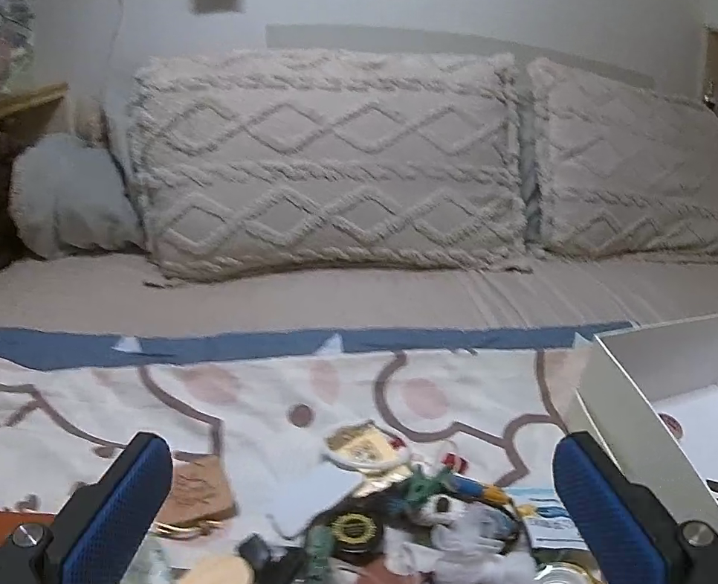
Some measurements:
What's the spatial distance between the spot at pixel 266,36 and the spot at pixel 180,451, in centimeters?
about 98.9 centimeters
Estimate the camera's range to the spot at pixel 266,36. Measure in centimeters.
about 99.2 centimeters
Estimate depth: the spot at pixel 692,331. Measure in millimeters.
about 406 millimeters
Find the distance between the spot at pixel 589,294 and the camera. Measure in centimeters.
about 70.4 centimeters
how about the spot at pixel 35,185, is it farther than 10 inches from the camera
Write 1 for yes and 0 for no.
1
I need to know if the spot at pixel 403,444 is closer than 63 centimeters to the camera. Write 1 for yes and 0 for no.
1
